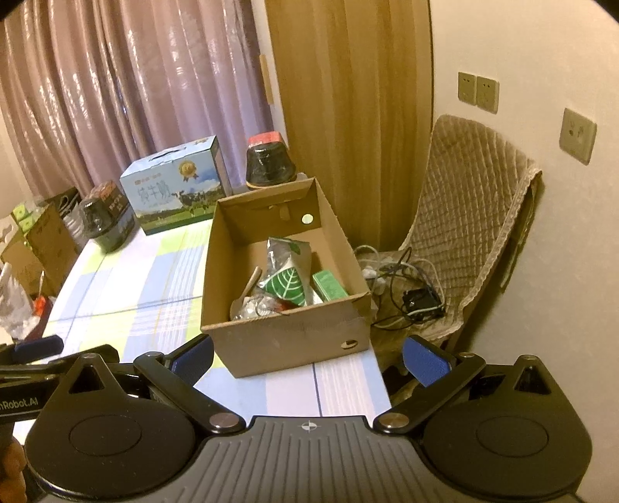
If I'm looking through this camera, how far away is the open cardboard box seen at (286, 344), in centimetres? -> around 38.1 cm
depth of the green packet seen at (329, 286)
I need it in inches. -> around 18.2 in
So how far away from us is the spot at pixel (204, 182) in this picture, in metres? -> around 0.701 m
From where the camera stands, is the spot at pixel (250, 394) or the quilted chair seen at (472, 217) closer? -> the spot at pixel (250, 394)
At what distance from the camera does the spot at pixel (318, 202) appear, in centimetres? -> around 62.2 cm
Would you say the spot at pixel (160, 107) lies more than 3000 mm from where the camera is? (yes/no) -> no
